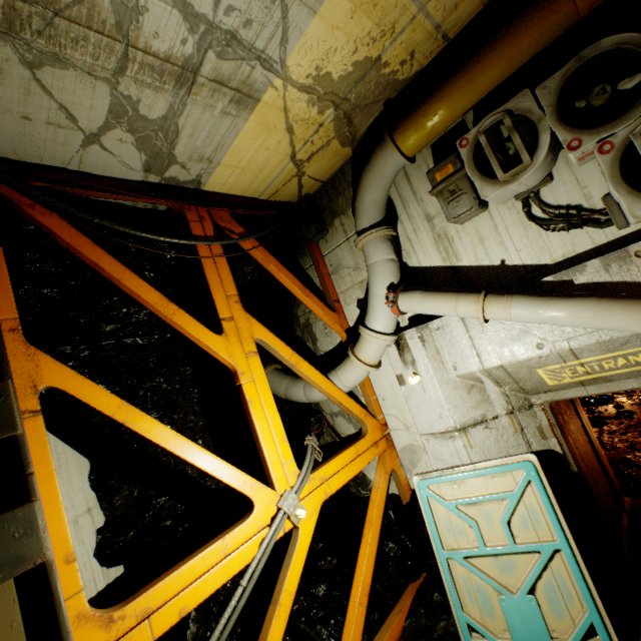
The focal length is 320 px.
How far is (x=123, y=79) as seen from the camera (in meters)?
3.03

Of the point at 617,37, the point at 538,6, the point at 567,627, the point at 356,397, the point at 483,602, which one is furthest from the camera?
the point at 356,397

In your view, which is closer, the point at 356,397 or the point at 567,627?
the point at 567,627

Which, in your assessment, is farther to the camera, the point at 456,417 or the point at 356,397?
the point at 356,397

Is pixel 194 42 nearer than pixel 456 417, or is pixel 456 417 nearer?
pixel 194 42

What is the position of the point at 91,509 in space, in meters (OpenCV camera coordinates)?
(-2.97, 2.45, 4.16)

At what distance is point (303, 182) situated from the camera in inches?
227

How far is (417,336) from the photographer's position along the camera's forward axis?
4762mm

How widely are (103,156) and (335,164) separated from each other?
11.2 feet

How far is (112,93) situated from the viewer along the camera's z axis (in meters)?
3.12

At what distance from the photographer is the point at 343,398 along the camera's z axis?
5383 mm

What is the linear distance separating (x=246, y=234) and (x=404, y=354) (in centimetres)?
317

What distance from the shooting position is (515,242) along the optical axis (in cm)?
410

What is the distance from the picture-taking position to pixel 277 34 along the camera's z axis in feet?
10.3

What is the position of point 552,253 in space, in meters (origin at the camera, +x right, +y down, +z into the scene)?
(2.79, -0.80, 3.86)

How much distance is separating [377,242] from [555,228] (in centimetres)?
216

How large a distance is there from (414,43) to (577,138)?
7.10 feet

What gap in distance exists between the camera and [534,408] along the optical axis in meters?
4.45

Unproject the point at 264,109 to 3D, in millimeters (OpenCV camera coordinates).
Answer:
(-683, -2589, 3936)

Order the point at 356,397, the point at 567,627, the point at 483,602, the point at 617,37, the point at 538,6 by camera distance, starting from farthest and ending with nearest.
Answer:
the point at 356,397 → the point at 483,602 → the point at 567,627 → the point at 538,6 → the point at 617,37

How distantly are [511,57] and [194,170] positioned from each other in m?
3.99

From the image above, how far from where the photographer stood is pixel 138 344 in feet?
16.0

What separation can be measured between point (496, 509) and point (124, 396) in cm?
531
